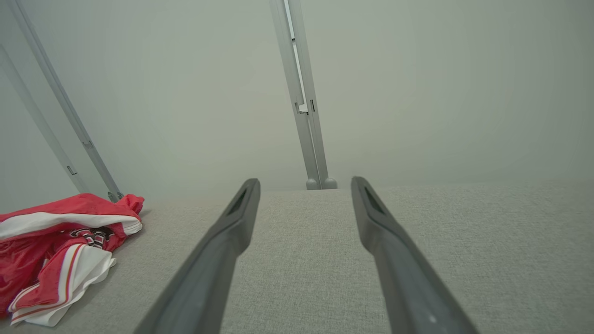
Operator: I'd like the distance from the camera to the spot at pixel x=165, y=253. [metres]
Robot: I'd say 0.365 metres.
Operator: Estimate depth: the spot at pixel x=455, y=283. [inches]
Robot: 8.8 inches, roughly.
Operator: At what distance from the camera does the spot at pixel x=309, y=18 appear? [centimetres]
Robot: Around 59.0 centimetres.
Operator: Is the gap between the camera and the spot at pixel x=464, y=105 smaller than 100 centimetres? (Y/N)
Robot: Y
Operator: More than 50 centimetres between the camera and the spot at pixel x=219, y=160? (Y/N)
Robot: Y
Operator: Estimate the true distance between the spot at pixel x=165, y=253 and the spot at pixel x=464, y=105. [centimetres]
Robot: ~73.8 centimetres
